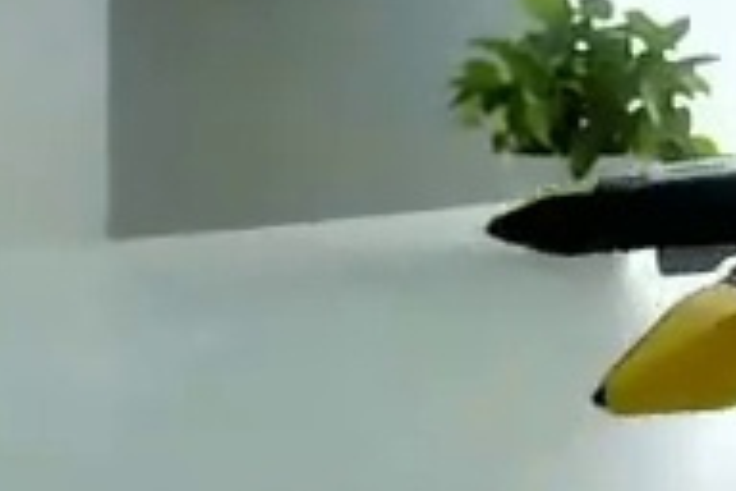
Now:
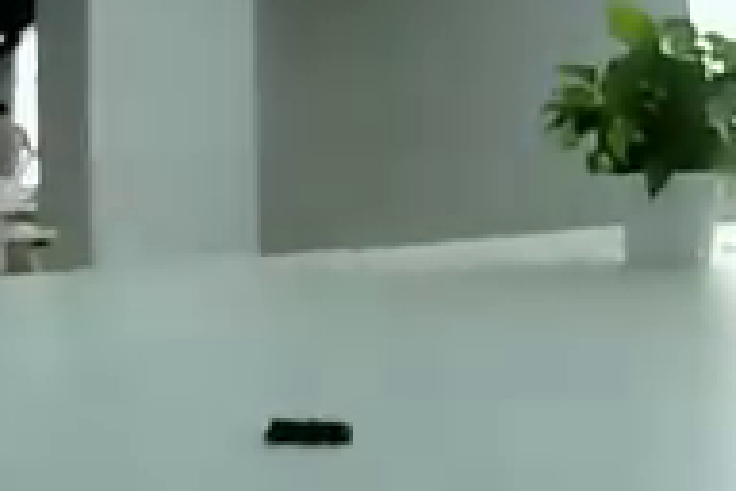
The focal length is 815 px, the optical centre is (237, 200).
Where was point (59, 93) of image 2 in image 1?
out of view
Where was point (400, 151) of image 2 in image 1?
[260, 123]
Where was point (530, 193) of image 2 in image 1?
[415, 174]
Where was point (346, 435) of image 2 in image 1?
out of view
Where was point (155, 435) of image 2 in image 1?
out of view
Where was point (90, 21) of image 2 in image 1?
out of view
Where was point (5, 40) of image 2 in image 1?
out of view
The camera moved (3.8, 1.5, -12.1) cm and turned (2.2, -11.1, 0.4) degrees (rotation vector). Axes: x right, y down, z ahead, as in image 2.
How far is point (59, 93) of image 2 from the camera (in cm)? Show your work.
Same point in image 1: out of view, so can't triangulate
Depth by eye ≈ 260.6 cm
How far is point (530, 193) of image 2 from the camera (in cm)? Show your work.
Same point in image 1: (415, 174)
Lens distortion: too large to triangulate
Depth by eye ≈ 257.3 cm
